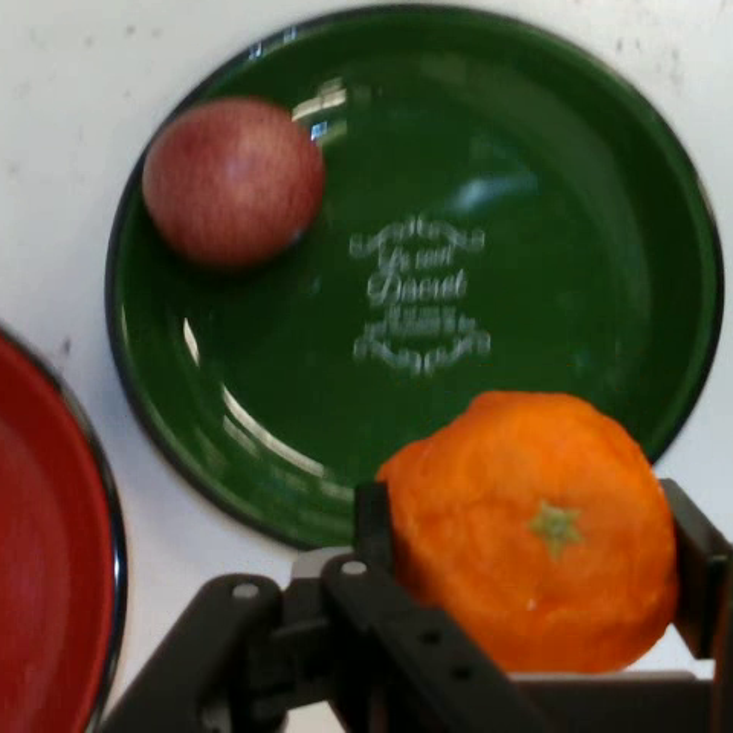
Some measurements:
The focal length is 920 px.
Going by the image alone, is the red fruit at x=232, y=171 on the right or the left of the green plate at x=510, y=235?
left
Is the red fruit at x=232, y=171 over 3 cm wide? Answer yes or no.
yes
